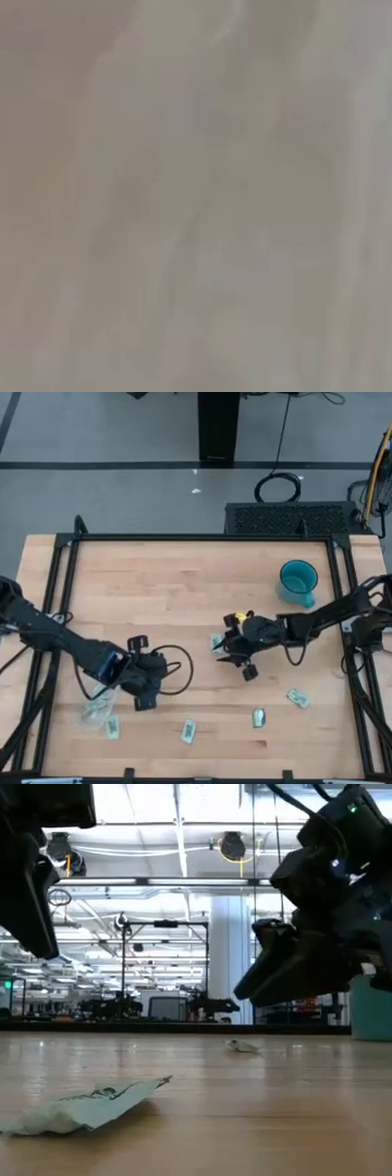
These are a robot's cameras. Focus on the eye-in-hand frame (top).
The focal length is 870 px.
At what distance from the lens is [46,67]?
8.14 inches

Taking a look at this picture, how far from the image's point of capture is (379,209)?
0.713ft

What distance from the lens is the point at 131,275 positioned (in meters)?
0.178

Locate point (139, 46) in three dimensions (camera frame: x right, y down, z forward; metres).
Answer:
(-0.015, -0.037, 0.223)

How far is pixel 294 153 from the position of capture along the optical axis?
0.219 m

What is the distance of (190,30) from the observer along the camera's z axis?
0.234 m

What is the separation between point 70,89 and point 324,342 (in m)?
0.082

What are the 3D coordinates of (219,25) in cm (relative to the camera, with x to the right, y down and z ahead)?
(0.5, -4.5, 24.0)

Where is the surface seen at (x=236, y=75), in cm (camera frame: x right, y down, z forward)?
(0.9, -3.0, 22.9)

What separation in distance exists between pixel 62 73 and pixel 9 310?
68 mm

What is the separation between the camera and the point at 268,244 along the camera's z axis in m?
0.197

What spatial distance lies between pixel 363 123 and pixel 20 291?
110 mm

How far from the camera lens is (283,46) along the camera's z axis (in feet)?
0.800

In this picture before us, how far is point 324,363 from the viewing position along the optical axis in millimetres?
182

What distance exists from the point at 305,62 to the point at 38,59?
7.5 centimetres

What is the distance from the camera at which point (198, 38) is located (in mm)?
233
